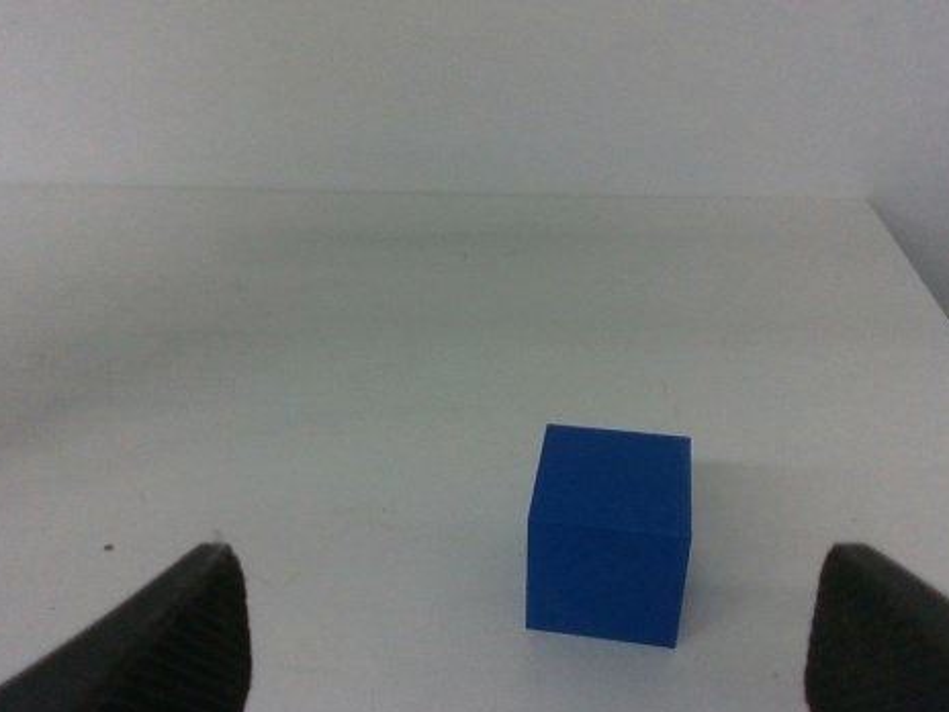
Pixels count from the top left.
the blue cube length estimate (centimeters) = 6.8
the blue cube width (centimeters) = 4.8
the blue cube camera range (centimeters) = 27.9
